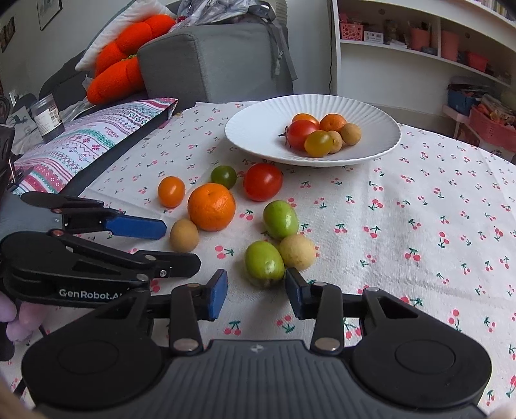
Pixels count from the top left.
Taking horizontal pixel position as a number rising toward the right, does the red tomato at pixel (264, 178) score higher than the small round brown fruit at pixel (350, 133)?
no

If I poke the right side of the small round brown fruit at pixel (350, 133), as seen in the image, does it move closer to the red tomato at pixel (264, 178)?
yes

